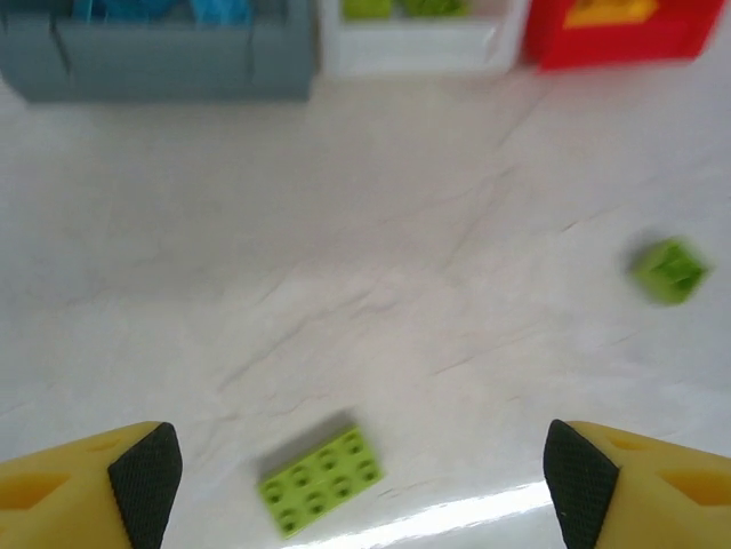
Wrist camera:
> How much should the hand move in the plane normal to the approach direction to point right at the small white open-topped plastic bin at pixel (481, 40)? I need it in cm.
right by 7, up by 8
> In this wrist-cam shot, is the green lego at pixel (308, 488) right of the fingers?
No
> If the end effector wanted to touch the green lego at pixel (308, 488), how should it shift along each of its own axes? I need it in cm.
left by 3, down by 13, forward by 10
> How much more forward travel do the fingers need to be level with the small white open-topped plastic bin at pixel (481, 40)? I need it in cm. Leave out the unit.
24
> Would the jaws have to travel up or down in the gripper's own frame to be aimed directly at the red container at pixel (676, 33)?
up
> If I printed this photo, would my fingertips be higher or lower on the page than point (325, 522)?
Higher
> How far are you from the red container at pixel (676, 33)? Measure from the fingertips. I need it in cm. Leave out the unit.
34
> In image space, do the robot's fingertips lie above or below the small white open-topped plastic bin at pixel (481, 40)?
Below
